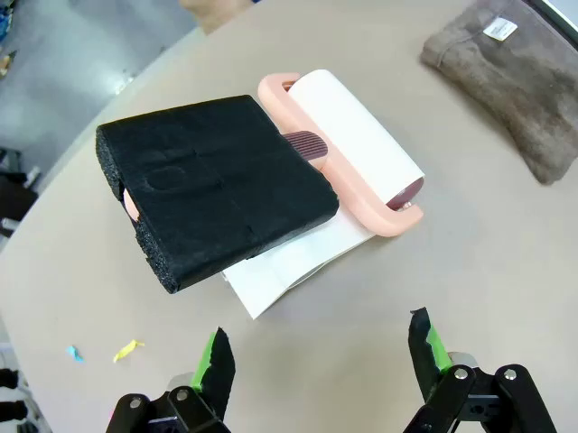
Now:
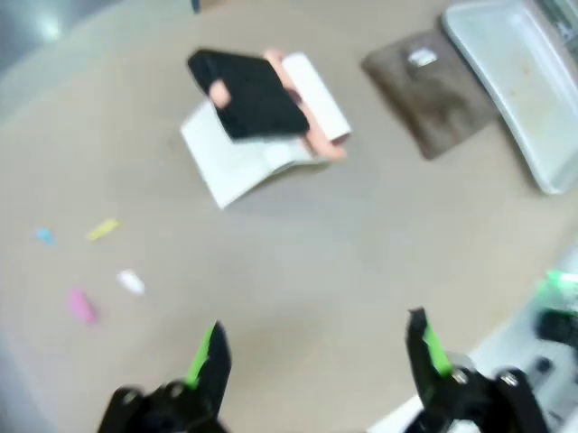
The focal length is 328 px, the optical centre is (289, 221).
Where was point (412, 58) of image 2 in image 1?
[485, 32]
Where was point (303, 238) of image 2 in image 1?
[375, 345]
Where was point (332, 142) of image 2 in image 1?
[392, 206]
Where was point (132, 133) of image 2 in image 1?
hidden
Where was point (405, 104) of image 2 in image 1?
[495, 105]
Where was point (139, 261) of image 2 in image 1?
[167, 384]
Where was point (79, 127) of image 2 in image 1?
[82, 227]
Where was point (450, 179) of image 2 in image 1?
[576, 206]
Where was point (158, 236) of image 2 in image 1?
[183, 357]
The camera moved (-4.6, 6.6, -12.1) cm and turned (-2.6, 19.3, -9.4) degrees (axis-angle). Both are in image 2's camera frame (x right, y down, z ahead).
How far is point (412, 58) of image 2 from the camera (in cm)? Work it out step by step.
Same point in image 1: (485, 32)
Lens distortion: too large to triangulate
Depth: about 39.8 cm
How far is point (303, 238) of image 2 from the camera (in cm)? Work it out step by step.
Same point in image 1: (375, 345)
Lens distortion: too large to triangulate
Depth: about 35.8 cm
